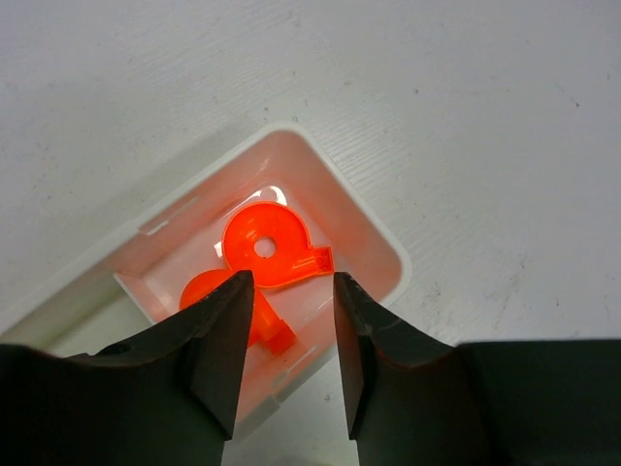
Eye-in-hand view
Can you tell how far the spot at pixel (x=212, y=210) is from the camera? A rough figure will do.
20 cm
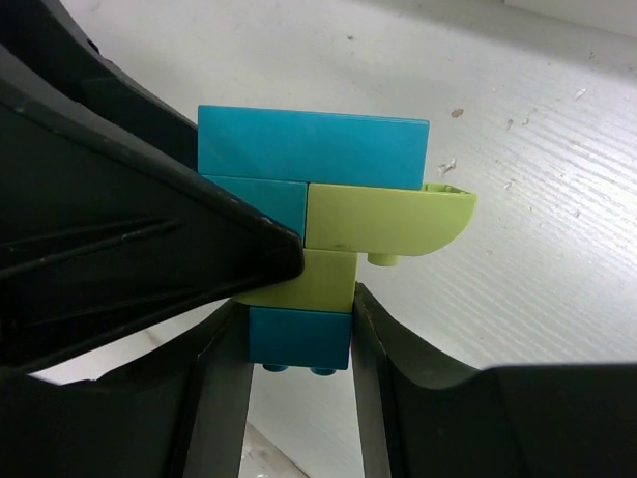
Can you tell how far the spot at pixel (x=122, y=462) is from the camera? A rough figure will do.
5 cm
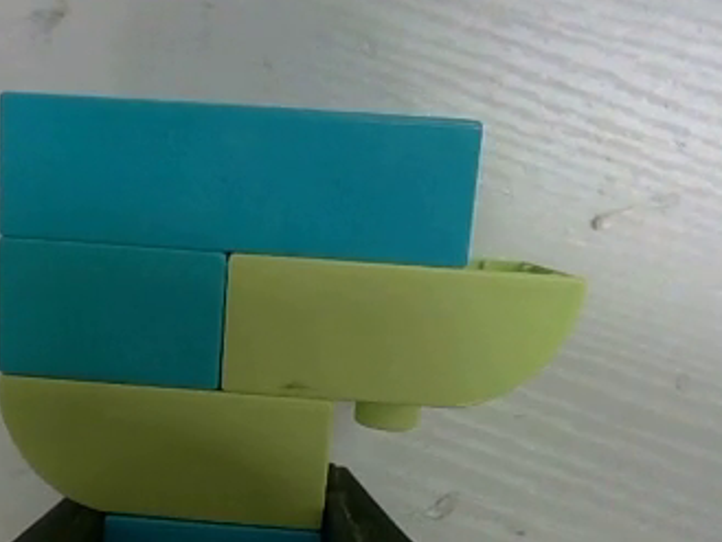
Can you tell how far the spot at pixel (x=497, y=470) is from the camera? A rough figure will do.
17 cm
